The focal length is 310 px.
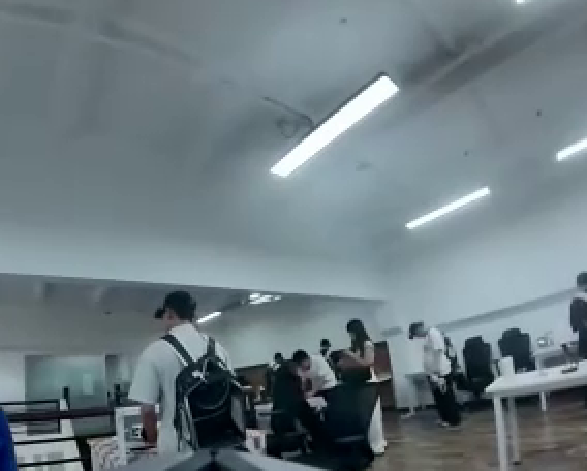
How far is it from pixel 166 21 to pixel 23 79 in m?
1.368

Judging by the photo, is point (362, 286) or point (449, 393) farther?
point (362, 286)

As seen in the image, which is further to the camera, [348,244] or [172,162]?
[348,244]

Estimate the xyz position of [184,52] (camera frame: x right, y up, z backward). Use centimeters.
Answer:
(-87.1, 165.5, -253.0)

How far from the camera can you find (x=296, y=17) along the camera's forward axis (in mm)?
2506

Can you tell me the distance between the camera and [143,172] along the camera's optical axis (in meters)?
3.288

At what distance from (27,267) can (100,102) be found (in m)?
1.715

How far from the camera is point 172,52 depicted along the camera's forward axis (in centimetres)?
249.8

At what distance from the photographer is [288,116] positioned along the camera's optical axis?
3406mm

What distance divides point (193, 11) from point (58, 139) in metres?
1.894

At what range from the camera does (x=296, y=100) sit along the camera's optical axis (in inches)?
128.59

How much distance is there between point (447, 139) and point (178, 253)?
11.865ft

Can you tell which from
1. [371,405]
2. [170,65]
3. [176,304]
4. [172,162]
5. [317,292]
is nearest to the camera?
[176,304]

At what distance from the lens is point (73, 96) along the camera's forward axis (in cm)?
242.2

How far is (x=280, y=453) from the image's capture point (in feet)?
7.690

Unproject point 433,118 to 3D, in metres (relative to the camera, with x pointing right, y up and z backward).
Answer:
(1.666, 1.397, -3.701)

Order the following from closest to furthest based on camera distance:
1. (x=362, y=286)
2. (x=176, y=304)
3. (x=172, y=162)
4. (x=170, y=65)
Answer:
(x=176, y=304), (x=170, y=65), (x=172, y=162), (x=362, y=286)

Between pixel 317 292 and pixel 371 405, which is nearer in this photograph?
pixel 371 405

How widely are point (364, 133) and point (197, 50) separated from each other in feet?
6.642

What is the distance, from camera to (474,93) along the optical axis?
11.199 ft

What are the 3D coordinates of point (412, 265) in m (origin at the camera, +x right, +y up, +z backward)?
(2.179, -0.497, -5.732)

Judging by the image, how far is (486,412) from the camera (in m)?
4.226

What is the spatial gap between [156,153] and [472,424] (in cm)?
543.0
